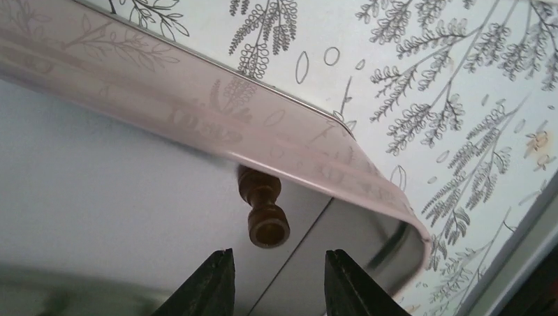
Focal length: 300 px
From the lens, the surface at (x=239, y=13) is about 96 mm away.
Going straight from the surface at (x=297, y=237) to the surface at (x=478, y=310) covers 171 mm.
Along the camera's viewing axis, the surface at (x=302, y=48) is 105 mm out.
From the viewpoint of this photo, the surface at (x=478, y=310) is 222 mm away.
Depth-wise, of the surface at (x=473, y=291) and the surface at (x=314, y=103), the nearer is the surface at (x=314, y=103).
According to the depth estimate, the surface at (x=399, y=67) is 114 mm from the camera.
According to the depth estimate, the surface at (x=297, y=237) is 149 mm from the camera.
